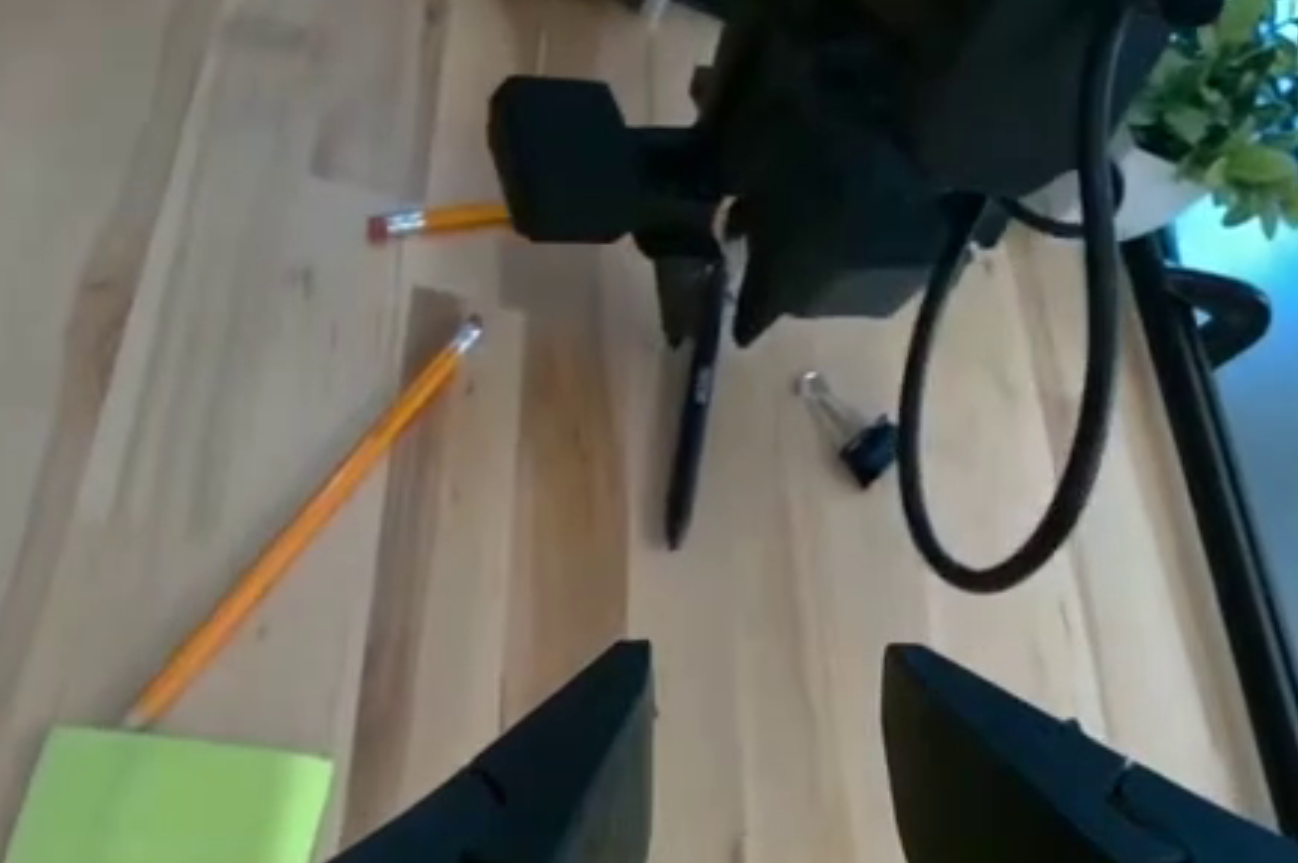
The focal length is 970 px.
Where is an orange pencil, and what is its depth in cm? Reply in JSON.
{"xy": [266, 572], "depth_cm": 29.8}
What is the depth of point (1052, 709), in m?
0.42
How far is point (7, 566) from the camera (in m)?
0.27
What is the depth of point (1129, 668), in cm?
44.7
